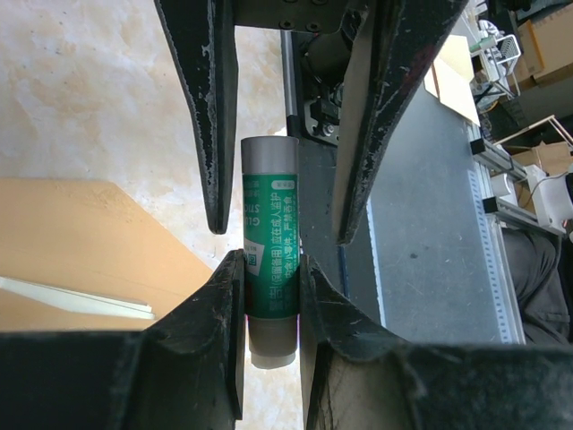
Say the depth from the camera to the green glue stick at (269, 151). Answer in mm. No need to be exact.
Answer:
Depth: 124 mm.
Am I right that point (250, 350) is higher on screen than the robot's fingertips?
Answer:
No.
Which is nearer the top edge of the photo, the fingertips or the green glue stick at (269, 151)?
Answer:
The green glue stick at (269, 151) is closer to the top edge than the fingertips.
